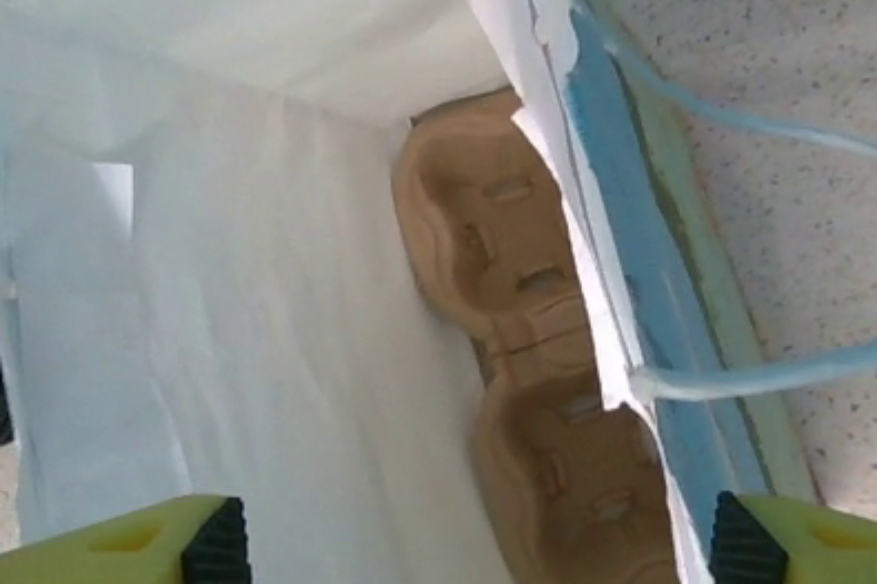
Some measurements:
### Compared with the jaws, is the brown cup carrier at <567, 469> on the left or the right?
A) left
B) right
B

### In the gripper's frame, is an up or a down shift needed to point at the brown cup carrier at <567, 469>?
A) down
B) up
A

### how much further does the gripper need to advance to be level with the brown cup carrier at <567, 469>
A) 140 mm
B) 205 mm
B

